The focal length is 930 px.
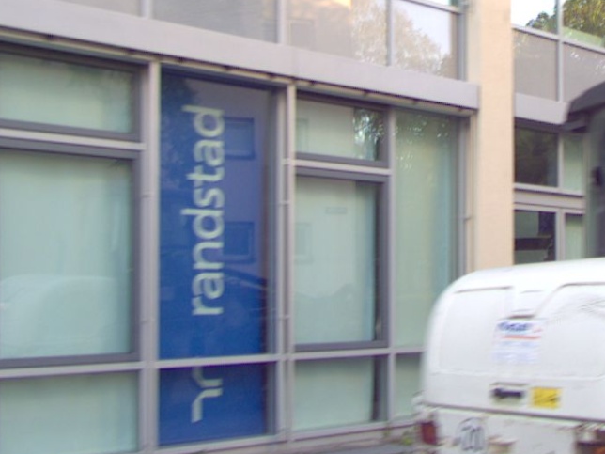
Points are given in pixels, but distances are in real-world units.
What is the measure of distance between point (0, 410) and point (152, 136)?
2210 millimetres

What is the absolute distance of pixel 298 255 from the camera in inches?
325

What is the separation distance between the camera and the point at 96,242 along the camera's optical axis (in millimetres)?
7162

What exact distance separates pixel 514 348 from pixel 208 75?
4233 mm

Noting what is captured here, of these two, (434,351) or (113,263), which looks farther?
(113,263)

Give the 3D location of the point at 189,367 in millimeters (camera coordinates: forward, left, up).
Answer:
(7587, 908, -1097)

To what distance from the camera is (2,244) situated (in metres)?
6.76

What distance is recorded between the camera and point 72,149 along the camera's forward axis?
6895 mm

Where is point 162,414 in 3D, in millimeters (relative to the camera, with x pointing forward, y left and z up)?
(7422, 1104, -1429)

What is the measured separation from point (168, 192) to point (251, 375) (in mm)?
1643

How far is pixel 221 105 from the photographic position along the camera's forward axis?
26.0 ft

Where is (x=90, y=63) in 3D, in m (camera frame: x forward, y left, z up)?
(7.01, 1.53, 1.14)

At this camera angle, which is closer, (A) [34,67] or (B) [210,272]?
(A) [34,67]

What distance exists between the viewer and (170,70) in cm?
760

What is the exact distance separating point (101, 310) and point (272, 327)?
1532mm

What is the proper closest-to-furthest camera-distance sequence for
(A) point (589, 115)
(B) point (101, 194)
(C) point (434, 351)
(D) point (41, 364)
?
(C) point (434, 351), (A) point (589, 115), (D) point (41, 364), (B) point (101, 194)

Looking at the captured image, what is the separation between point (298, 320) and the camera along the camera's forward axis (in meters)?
8.20

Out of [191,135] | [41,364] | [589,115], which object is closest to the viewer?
[589,115]

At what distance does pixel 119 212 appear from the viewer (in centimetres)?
730

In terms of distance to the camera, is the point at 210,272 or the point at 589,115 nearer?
the point at 589,115

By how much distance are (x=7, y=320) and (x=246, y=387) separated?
2077 millimetres

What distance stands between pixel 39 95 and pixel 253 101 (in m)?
1.86

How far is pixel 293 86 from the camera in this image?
26.0 ft
